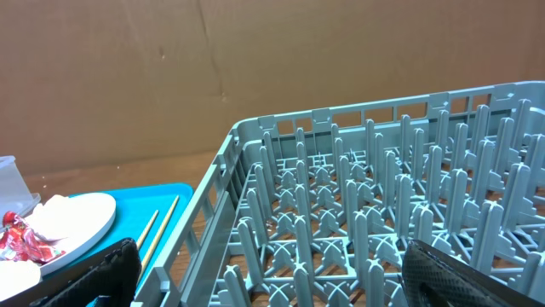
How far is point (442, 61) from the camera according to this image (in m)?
0.541

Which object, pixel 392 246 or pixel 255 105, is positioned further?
pixel 255 105

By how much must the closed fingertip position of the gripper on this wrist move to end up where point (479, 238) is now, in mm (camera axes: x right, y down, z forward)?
(182, 40, 142)

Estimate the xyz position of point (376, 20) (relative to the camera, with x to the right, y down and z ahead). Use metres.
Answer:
(0.201, -0.247, 0.517)

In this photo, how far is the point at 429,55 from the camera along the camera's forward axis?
0.537 m

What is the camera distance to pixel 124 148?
2.202 ft

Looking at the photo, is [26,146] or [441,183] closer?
[441,183]

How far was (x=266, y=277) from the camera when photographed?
0.292 m

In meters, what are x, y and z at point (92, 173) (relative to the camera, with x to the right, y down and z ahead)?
(-0.430, 0.052, 0.664)

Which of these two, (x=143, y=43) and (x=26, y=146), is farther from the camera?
(x=26, y=146)

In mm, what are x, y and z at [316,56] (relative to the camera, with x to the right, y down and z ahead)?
(93, -191, 552)

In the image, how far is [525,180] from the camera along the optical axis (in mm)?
258

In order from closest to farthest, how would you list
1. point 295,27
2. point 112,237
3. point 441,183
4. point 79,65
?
point 441,183 < point 112,237 < point 295,27 < point 79,65

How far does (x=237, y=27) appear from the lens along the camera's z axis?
21.13 inches

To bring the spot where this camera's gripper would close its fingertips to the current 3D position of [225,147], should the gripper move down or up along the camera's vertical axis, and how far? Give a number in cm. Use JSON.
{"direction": "up", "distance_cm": 4.2}

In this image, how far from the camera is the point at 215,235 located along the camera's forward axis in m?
0.308

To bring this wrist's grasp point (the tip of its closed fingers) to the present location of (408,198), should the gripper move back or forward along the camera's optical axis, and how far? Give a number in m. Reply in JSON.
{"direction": "forward", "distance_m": 0.184}

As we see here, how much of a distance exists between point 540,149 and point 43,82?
0.873 metres

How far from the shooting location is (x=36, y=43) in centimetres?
57.4

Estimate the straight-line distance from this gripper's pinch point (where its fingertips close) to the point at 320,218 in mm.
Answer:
251

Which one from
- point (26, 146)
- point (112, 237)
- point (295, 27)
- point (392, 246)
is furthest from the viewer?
point (26, 146)

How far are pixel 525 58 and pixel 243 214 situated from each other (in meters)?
0.608

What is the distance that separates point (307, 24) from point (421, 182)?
1.148 ft

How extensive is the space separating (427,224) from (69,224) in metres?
0.528

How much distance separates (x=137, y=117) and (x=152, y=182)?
172 mm

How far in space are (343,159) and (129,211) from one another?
372mm

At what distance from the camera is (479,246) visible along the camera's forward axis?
0.240m
